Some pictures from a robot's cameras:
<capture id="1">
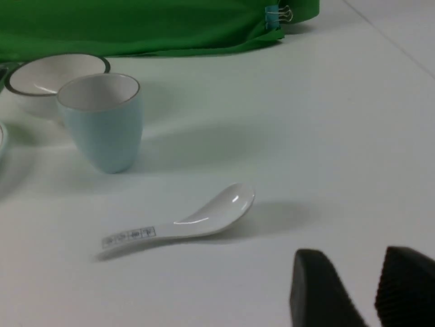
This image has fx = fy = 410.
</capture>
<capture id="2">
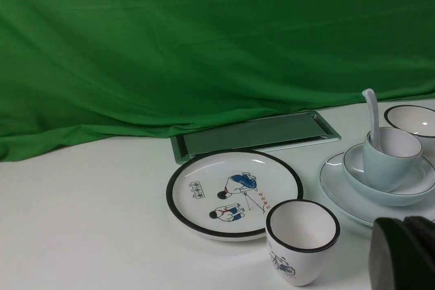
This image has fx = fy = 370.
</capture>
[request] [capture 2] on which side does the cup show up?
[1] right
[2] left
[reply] 1
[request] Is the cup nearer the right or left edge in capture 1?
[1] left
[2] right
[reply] 1
